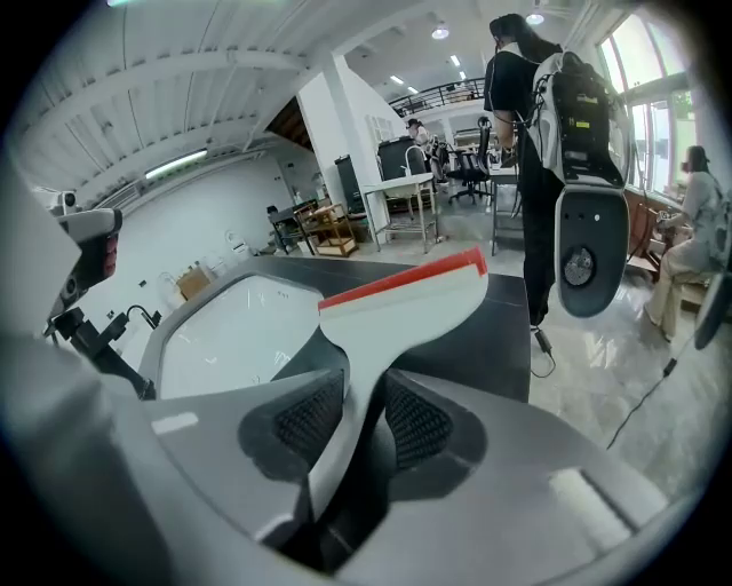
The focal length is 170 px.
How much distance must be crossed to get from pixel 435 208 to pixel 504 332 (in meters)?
2.172

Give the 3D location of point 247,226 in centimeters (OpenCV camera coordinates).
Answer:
(-326.8, -172.5, 411.3)

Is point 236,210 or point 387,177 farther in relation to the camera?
point 236,210

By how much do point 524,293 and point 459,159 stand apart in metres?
2.693

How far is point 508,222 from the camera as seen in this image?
4.763 feet

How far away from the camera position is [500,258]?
142.1 centimetres

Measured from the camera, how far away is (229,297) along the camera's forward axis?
1.354ft

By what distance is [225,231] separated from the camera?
3.676 metres

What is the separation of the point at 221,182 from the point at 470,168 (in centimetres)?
544.2

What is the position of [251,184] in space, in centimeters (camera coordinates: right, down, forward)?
(-317.1, -286.3, 386.6)

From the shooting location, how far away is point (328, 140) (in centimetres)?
232.5

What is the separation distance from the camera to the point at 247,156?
3299mm

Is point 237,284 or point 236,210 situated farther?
point 236,210

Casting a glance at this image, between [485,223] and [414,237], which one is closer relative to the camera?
[485,223]

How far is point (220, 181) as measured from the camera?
10.655ft

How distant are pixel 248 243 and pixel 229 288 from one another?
4914 mm

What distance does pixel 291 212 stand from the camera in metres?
2.521

